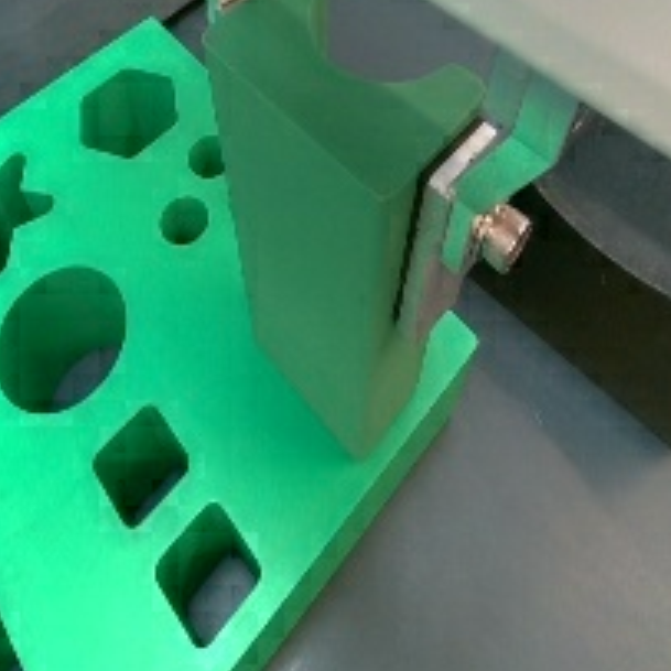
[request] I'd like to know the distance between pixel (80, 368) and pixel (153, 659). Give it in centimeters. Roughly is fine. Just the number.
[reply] 13
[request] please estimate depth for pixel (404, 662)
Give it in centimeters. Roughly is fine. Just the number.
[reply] 20
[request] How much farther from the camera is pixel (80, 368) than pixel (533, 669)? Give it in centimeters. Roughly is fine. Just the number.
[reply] 4
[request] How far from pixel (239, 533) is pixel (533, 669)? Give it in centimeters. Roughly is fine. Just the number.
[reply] 12
